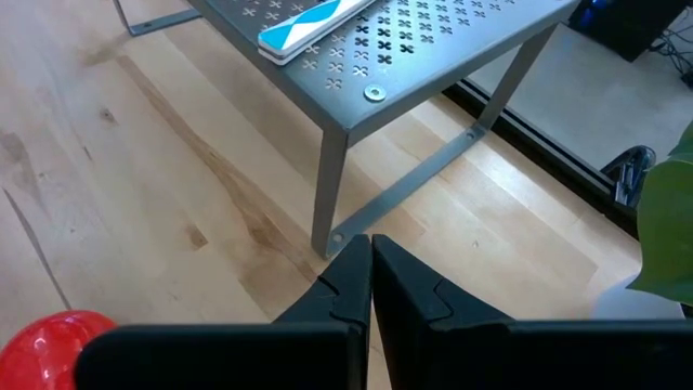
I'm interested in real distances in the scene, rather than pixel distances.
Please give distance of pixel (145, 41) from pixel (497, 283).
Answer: roughly 0.396 meters
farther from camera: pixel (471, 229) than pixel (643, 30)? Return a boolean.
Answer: false
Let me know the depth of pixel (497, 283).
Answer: roughly 0.260 meters
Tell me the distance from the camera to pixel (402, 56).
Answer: roughly 0.169 meters
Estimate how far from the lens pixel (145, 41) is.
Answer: roughly 0.354 meters
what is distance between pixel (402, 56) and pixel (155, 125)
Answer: roughly 0.229 meters
